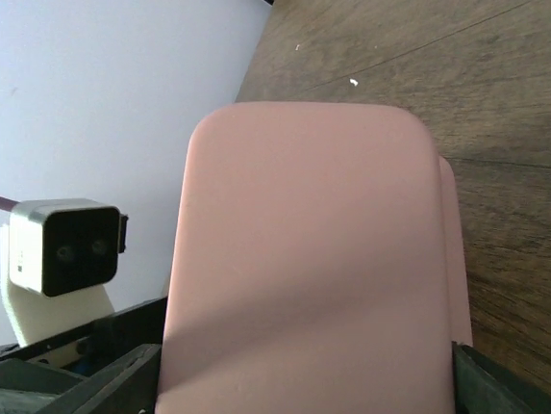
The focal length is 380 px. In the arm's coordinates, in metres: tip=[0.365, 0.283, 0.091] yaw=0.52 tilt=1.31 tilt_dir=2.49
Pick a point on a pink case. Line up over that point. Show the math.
Pink case: at (318, 296)
Where the gripper would land: (305, 366)
Error right in the picture: about 0.016 m
Error up in the picture: about 0.010 m
Picture right, in the arm's axes = (cos(yaw), sin(yaw)) = (cos(0.52), sin(0.52)) = (0.868, 0.497)
Picture up, in the arm's axes = (-sin(yaw), cos(yaw)) = (-0.497, 0.868)
Move = error right * picture right + error up * picture up = 0.016 * (0.868, 0.497) + 0.010 * (-0.497, 0.868) = (0.009, 0.017) m
Target = tip + move = (0.365, 0.283) + (0.009, 0.017) = (0.374, 0.300) m
Distance to move = sqrt(0.009^2 + 0.017^2) = 0.019 m
Lined up to begin with (within 0.02 m)? 0.019 < 0.02, so yes
